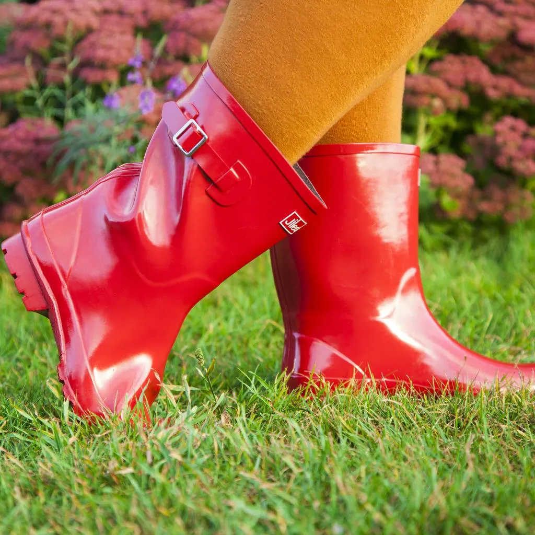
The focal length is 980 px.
Tell me if the buckle strap on boot would slide into a 4 cm opening without touching the sides. (Y/N)
Y
5.1 cm of clearance, enough for the silver metal buckle? (Y/N)
Y
How far apart, point to point, are the buckle strap on boot located at (205, 154) and the silver metal buckle located at (197, 130) (cm)? Leave out the unit.
2.5
Depth of the buckle strap on boot from the viewer (cm)? Leave out the unit.
99.8
